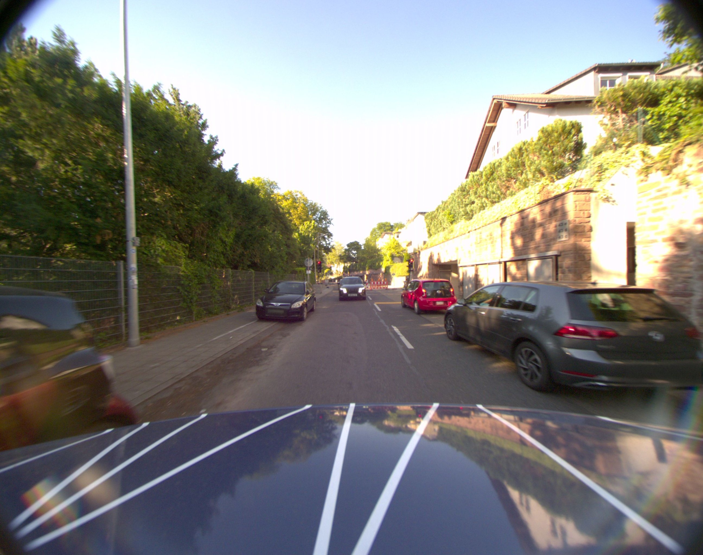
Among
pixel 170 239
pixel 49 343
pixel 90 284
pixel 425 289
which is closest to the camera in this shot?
pixel 49 343

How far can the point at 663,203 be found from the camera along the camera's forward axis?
16.2 feet

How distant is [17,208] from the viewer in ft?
16.8

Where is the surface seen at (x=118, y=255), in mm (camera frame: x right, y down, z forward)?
(-5562, -593, 5864)

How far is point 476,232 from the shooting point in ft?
41.4

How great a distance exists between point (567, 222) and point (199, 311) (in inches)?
489

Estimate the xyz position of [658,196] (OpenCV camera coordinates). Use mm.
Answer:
(6268, -1714, 5060)

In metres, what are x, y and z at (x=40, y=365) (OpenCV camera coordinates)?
(-1.92, 0.52, 1.52)

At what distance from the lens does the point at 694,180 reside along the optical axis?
14.3 feet

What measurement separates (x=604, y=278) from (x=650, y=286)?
2.01 meters

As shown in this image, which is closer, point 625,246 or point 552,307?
point 552,307

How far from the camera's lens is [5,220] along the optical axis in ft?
17.8

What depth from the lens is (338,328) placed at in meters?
8.06

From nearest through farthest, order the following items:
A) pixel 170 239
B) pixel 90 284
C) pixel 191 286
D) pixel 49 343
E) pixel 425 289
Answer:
1. pixel 49 343
2. pixel 90 284
3. pixel 170 239
4. pixel 191 286
5. pixel 425 289

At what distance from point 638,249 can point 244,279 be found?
45.2 ft

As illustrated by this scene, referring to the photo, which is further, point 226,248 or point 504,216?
point 504,216

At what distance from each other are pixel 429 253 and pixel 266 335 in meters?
16.4

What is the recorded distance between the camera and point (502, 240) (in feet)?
34.2

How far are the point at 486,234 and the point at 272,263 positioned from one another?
1292cm

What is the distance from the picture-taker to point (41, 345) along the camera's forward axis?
5.11 feet

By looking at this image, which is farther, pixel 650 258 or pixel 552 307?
pixel 650 258

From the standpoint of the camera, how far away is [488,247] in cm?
1146

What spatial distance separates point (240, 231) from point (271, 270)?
6.21 meters
